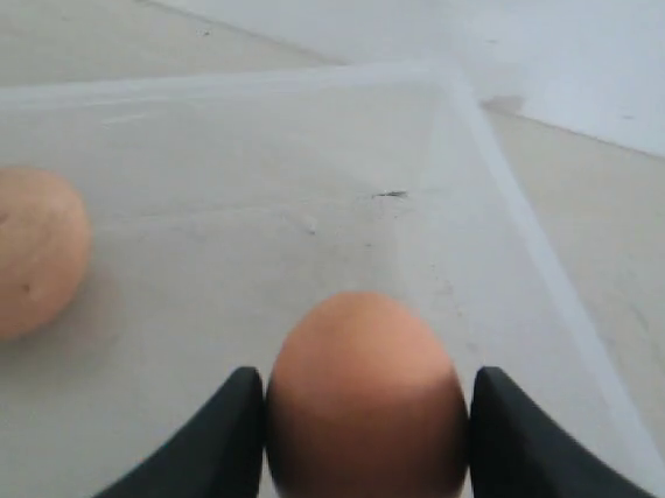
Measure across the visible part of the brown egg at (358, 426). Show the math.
Real size ≈ 3.7 cm
Endpoints: (268, 426), (466, 426)
Size in the image = 466 - 268 = 198 px
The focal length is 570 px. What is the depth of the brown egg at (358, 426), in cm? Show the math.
Distance = focal length × real size / size in the image = 570 × 3.7 / 198 = 10.7 cm
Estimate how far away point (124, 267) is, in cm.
22.1
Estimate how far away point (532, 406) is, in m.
0.10
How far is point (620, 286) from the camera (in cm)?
23.3
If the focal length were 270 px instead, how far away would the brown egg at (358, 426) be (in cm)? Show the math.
Distance = focal length × real size / size in the image = 270 × 3.7 / 198 = 5.0 cm
